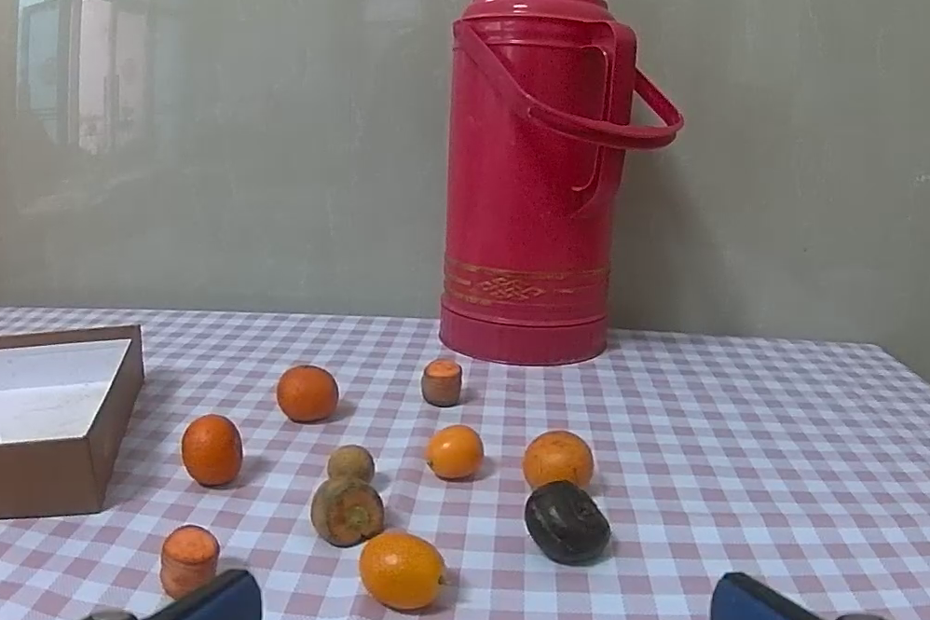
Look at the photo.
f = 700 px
<question>Does the dark fruit at [565, 522] measure less than 0.02 m from side to side? Reply YES or NO.</question>
<answer>NO</answer>
<question>Please report the distance between the lens and the dark fruit at [565, 522]. Use m. Just the number.</question>
<answer>0.321</answer>
